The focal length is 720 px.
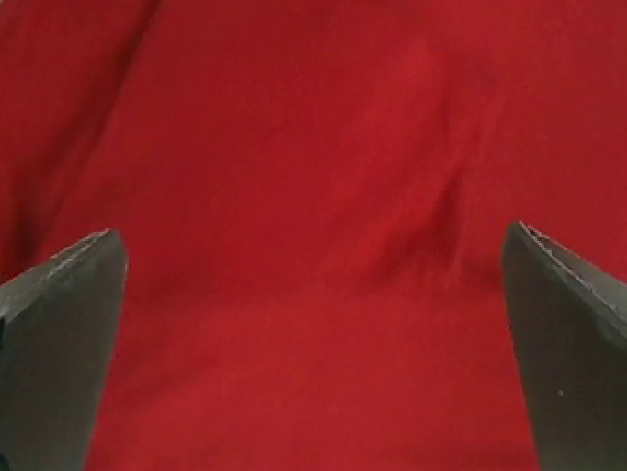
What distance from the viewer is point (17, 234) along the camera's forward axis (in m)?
0.278

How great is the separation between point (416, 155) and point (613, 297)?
0.854ft

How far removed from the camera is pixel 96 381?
0.135m

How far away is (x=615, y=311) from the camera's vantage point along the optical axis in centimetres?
9.9

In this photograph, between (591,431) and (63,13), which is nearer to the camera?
(591,431)

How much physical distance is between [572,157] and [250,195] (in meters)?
0.203

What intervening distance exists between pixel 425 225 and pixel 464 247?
0.104ft

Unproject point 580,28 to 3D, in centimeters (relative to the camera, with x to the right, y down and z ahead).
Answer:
(14.8, -11.5, 38.8)

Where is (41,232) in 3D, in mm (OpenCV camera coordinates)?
(-104, -1, 277)

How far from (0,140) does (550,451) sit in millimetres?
227

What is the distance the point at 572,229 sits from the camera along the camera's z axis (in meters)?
0.432

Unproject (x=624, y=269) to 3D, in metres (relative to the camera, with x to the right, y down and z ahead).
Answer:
(0.200, 0.021, 0.466)

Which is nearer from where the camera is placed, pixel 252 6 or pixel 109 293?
pixel 109 293

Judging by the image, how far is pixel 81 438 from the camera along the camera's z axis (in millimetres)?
128

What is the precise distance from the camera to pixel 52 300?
0.363ft

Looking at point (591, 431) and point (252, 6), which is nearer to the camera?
point (591, 431)

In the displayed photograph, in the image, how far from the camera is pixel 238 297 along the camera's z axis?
0.338 meters

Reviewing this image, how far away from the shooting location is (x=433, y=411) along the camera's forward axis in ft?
1.388

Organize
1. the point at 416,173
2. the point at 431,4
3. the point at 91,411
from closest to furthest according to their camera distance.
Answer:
1. the point at 91,411
2. the point at 431,4
3. the point at 416,173

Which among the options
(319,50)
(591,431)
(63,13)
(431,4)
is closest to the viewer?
(591,431)

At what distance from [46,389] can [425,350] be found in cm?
31.4

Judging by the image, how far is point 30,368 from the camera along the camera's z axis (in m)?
0.104

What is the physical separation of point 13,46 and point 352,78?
0.147 metres
